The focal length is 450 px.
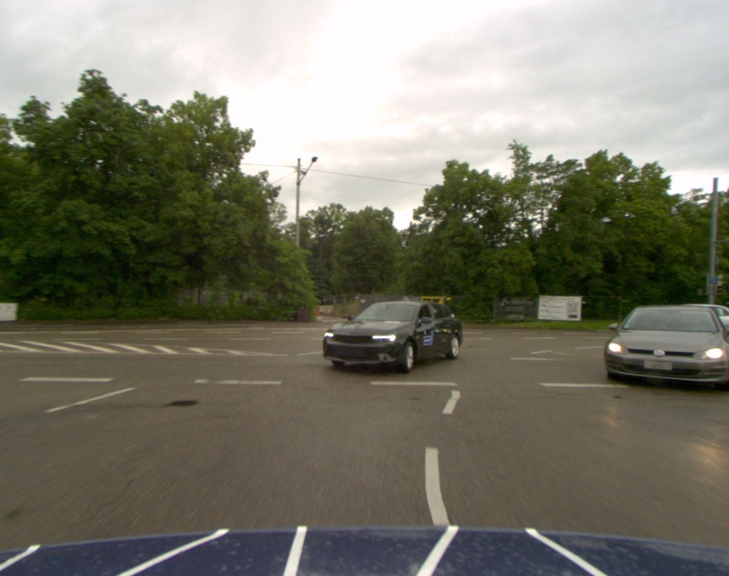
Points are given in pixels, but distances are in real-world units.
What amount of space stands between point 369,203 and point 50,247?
37376mm

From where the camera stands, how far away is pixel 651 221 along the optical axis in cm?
3230

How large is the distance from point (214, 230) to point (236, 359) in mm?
15979

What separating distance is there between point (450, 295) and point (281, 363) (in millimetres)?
23498

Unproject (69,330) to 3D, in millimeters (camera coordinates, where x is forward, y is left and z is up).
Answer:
(19407, 14127, -1992)

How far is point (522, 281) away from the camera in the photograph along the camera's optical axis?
3241cm

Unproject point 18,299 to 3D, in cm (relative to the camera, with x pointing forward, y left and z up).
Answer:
(2512, 2176, -69)

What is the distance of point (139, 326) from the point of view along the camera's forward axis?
21768 millimetres

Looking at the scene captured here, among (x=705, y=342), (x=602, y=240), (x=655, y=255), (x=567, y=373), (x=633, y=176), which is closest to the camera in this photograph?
(x=705, y=342)

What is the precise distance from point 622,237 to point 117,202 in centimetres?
3169

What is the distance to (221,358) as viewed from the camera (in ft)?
36.0

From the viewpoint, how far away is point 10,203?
23488mm

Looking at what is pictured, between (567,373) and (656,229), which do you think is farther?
(656,229)

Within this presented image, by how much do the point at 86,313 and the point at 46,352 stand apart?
15689 mm

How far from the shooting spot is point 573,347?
15610 millimetres

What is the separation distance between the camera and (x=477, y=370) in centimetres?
999

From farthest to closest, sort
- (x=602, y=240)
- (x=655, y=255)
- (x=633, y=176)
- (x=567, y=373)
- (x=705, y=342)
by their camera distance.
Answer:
(x=655, y=255), (x=633, y=176), (x=602, y=240), (x=567, y=373), (x=705, y=342)

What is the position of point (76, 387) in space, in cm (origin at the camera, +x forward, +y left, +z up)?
(709, 505, -173)

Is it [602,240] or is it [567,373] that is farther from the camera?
[602,240]

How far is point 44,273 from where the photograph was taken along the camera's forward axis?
88.2 ft

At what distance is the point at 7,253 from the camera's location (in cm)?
2193

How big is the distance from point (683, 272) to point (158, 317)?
36661 millimetres

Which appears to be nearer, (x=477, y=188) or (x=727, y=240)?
(x=477, y=188)
